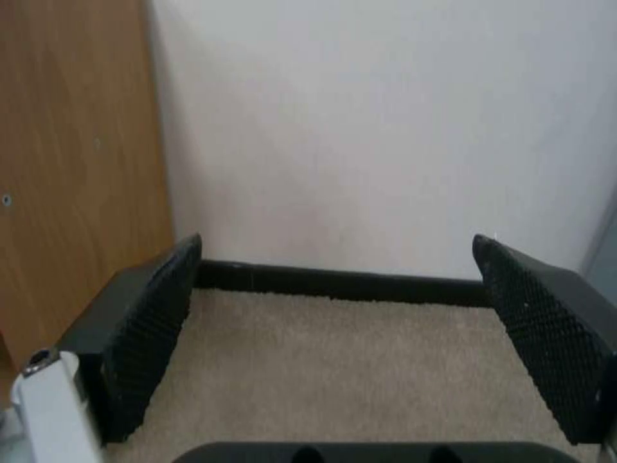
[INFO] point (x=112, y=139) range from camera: 41.8 cm
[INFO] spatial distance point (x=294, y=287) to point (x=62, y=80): 47.1 cm
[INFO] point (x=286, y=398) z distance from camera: 51.2 cm
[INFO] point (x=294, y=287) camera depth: 67.9 cm
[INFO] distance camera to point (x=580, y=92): 56.0 cm
